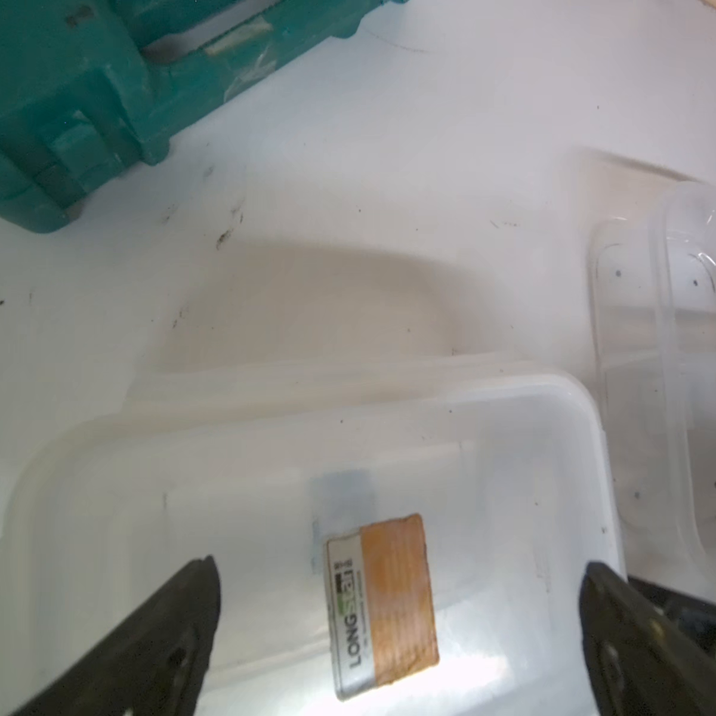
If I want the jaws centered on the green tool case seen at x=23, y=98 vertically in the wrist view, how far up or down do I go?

up: 9.9 cm

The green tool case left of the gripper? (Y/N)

Y

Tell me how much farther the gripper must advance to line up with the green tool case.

7.6 cm

